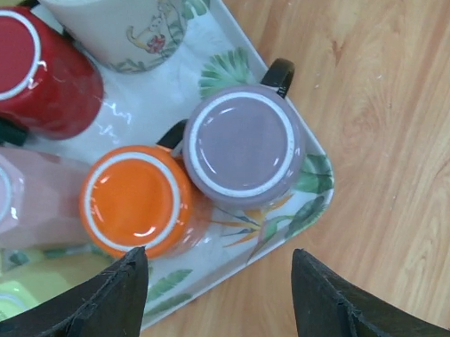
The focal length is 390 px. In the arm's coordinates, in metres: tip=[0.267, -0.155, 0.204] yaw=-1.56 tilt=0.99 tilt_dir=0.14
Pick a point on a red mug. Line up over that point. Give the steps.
Red mug: at (28, 77)
Going straight down, the gripper lands at: (259, 251)
Offset right in the picture ≈ -0.164 m
Offset up in the picture ≈ 0.127 m
Picture right, in the arm's axes = (cos(yaw), sin(yaw)) = (cos(-1.56), sin(-1.56)) = (0.011, -1.000)
Picture up, in the arm's axes = (-sin(yaw), cos(yaw)) = (1.000, 0.011)
Move = offset right × picture right + offset up × picture up = -0.164 × (0.011, -1.000) + 0.127 × (1.000, 0.011) = (0.125, 0.165) m
Target = tip + move = (0.267, -0.155) + (0.125, 0.165) = (0.392, 0.010) m
Distance to move = √(0.125² + 0.165²) = 0.207 m
Lined up to begin with (within 0.02 m)? 0.207 ≥ 0.02, so no
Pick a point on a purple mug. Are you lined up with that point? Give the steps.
Purple mug: at (245, 137)
Going straight down, the gripper lands at: (259, 251)
Offset right in the picture ≈ -0.003 m
Offset up in the picture ≈ 0.077 m
Picture right, in the arm's axes = (cos(yaw), sin(yaw)) = (cos(-1.56), sin(-1.56)) = (0.011, -1.000)
Picture up, in the arm's axes = (-sin(yaw), cos(yaw)) = (1.000, 0.011)
Move = offset right × picture right + offset up × picture up = -0.003 × (0.011, -1.000) + 0.077 × (1.000, 0.011) = (0.077, 0.004) m
Target = tip + move = (0.267, -0.155) + (0.077, 0.004) = (0.344, -0.151) m
Distance to move = √(0.077² + 0.004²) = 0.077 m
Lined up (within 0.02 m)? 0.077 ≥ 0.02, so no
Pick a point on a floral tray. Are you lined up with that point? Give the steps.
Floral tray: at (153, 98)
Going straight down, the gripper lands at: (259, 251)
Offset right in the picture ≈ -0.099 m
Offset up in the picture ≈ 0.141 m
Picture right, in the arm's axes = (cos(yaw), sin(yaw)) = (cos(-1.56), sin(-1.56)) = (0.011, -1.000)
Picture up, in the arm's axes = (-sin(yaw), cos(yaw)) = (1.000, 0.011)
Move = offset right × picture right + offset up × picture up = -0.099 × (0.011, -1.000) + 0.141 × (1.000, 0.011) = (0.140, 0.101) m
Target = tip + move = (0.267, -0.155) + (0.140, 0.101) = (0.407, -0.054) m
Distance to move = √(0.140² + 0.101²) = 0.173 m
Lined up (within 0.02 m)? 0.173 ≥ 0.02, so no
